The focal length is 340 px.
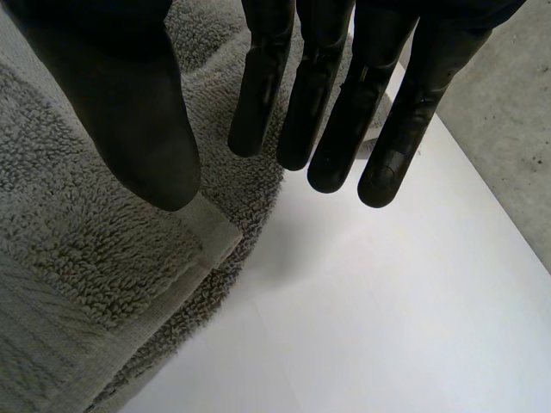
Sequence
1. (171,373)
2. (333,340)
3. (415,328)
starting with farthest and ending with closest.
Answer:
(415,328)
(333,340)
(171,373)

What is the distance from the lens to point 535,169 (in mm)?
516

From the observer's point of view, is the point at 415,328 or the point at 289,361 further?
the point at 415,328

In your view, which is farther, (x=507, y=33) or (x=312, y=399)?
(x=507, y=33)

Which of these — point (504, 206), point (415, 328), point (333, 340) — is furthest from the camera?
point (504, 206)

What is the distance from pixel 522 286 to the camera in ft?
1.35

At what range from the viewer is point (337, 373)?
0.17 metres

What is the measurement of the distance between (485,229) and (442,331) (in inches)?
9.51

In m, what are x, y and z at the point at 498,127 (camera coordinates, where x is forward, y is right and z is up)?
(0.544, 0.365, 0.123)

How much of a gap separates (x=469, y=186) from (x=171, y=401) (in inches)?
19.76

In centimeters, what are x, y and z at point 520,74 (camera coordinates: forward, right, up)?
(51.5, 38.0, 19.9)

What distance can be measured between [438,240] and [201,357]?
276mm

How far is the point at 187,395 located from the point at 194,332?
0.02 meters

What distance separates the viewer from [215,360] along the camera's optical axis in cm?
14.0

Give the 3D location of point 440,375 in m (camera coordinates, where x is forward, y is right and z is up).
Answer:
(0.227, 0.113, -0.116)

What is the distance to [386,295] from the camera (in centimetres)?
23.6

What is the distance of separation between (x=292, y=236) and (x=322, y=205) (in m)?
0.05

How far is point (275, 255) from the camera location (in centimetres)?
19.3

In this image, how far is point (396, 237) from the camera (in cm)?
28.4

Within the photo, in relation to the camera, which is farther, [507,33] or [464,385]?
[507,33]

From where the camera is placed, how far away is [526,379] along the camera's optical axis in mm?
297

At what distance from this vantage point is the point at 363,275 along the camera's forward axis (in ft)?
0.76

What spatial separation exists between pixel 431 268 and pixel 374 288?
3.69 inches
